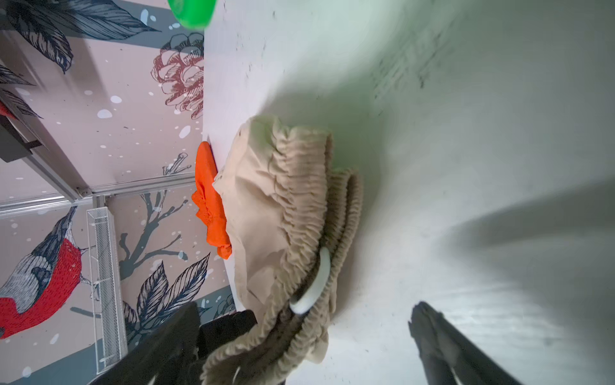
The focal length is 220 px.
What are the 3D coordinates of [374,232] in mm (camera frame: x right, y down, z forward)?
(48, 29, 153)

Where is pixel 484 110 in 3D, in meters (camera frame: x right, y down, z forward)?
(0.074, -0.031, 0.090)

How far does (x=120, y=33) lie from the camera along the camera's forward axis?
45.2 centimetres

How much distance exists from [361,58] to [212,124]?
0.509 m

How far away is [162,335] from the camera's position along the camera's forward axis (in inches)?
2.84

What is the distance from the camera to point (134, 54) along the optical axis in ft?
1.610

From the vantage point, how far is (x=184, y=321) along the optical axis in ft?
0.271

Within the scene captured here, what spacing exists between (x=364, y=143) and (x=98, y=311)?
0.972 meters

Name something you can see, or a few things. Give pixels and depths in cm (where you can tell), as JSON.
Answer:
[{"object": "orange shorts", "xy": [210, 200]}, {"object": "white drawstring", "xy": [316, 283], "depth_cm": 12.3}]

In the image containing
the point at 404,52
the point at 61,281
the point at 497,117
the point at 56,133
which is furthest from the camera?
the point at 61,281

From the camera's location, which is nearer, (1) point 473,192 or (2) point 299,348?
(1) point 473,192

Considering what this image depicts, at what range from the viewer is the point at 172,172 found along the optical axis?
0.896 meters

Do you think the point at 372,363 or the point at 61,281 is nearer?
the point at 372,363

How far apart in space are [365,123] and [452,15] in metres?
0.062

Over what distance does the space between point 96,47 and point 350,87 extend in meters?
0.608

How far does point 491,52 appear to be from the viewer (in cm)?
8.5

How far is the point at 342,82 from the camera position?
0.499 feet

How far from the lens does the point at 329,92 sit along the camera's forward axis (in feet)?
0.543
